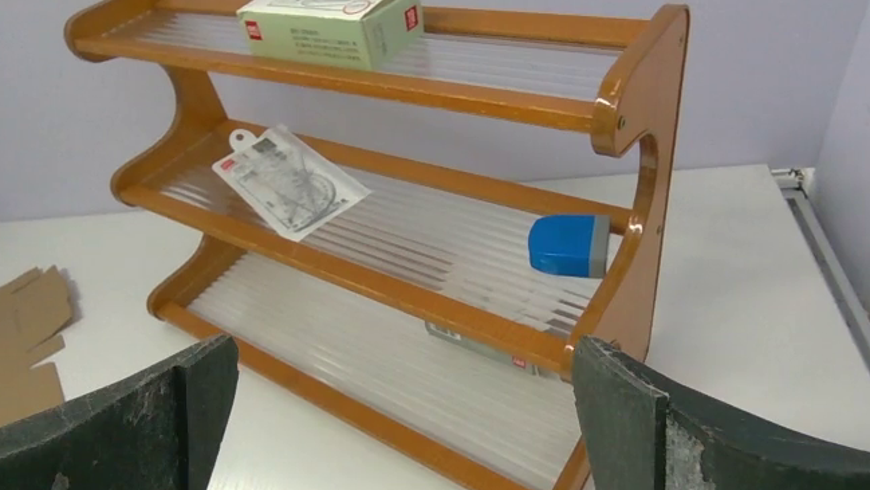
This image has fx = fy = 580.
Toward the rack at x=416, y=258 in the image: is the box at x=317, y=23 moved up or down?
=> down
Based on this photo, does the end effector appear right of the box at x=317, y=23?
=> yes
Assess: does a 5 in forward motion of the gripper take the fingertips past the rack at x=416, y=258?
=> no
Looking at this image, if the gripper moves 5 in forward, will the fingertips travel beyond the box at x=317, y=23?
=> no
